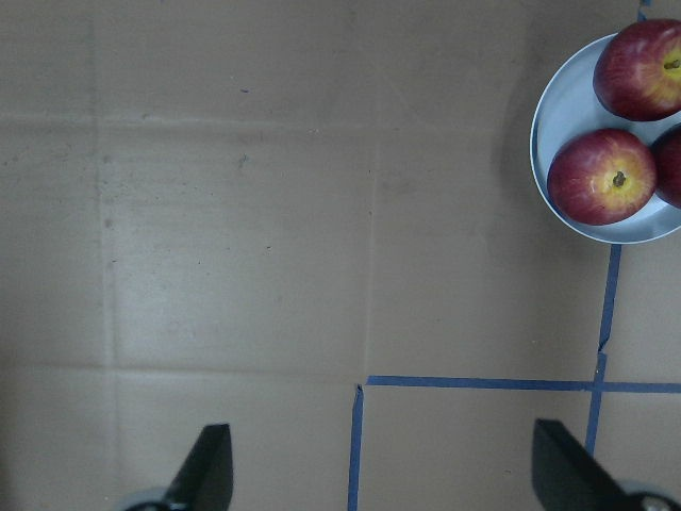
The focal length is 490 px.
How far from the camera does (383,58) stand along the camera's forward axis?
17.24 inches

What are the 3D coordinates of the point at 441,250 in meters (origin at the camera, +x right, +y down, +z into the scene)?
(0.089, -0.001, 0.467)

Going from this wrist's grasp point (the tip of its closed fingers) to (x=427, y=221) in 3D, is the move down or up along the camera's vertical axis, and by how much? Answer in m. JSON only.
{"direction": "up", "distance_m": 0.088}

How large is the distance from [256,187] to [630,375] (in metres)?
0.411

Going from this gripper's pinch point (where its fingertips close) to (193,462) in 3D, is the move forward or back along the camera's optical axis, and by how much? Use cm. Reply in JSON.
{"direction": "back", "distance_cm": 3.9}

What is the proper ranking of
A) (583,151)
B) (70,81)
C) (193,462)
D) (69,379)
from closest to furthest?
1. (193,462)
2. (583,151)
3. (70,81)
4. (69,379)

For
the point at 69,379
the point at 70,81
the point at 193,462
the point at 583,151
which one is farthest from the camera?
the point at 69,379

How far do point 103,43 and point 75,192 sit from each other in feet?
0.444

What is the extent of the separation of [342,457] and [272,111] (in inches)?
13.62

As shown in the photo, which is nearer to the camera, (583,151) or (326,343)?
(583,151)

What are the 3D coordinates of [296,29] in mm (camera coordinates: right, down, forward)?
(-45, -196, 433)

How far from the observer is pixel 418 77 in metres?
0.441

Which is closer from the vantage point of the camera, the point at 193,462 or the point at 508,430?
the point at 193,462

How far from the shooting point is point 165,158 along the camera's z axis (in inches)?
17.65

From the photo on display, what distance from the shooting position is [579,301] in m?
0.477

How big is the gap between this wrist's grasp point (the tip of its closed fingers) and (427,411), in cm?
35.5

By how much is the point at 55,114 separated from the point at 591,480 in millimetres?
489

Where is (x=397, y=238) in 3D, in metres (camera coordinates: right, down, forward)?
(0.048, -0.012, 0.465)

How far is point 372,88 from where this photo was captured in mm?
442

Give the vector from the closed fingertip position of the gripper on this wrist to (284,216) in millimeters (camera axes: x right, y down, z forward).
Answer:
(-69, -93, 300)

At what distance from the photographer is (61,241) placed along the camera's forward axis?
18.07 inches

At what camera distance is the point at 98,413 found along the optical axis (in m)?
0.488

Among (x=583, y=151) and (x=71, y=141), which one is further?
(x=71, y=141)

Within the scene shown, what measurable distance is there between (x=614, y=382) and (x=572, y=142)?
0.812ft

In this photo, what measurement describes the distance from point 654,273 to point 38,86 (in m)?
0.597

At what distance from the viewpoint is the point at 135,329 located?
0.474 meters

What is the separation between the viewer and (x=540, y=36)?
17.19 inches
